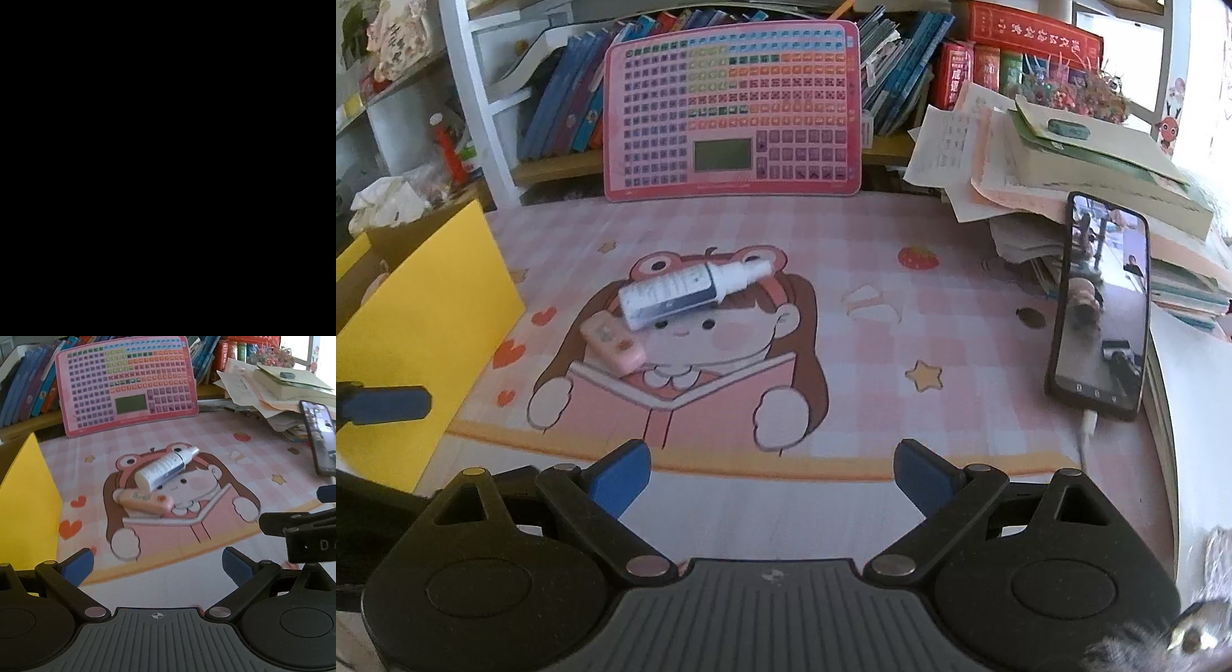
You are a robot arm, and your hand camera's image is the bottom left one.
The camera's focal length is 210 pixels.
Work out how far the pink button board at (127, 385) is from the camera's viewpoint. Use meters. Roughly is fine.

Approx. 0.42 m.

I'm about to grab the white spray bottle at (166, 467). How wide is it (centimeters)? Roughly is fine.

Approx. 3 cm.

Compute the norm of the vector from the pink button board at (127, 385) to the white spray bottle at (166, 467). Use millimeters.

Approx. 263 mm.

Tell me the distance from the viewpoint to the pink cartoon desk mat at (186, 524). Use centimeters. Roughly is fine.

Approx. 26 cm.

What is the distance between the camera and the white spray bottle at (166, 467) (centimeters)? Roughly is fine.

Approx. 29 cm.

